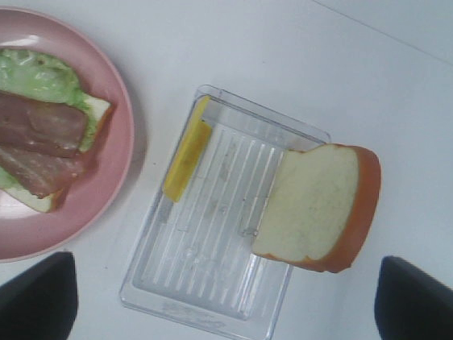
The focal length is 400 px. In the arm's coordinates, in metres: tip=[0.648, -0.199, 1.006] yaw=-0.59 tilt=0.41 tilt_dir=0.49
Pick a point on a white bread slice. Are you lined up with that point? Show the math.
White bread slice: at (322, 201)
Where the gripper would land: (167, 211)
Gap right in the picture ≈ 0.107 m
Gap up in the picture ≈ 0.014 m
Picture right, in the arm's axes = (cos(yaw), sin(yaw)) = (cos(-0.59), sin(-0.59)) = (0.831, -0.556)
Picture up, in the arm's axes = (-sin(yaw), cos(yaw)) = (0.556, 0.831)
Move = gap right * picture right + gap up * picture up = 0.107 * (0.831, -0.556) + 0.014 * (0.556, 0.831) = (0.097, -0.048) m
Target = tip + move = (0.648, -0.199) + (0.097, -0.048) = (0.745, -0.247) m
Distance to move = sqrt(0.097^2 + (-0.048)^2) = 0.108 m
Lined up (within 0.02 m)? 0.108 >= 0.02, so no
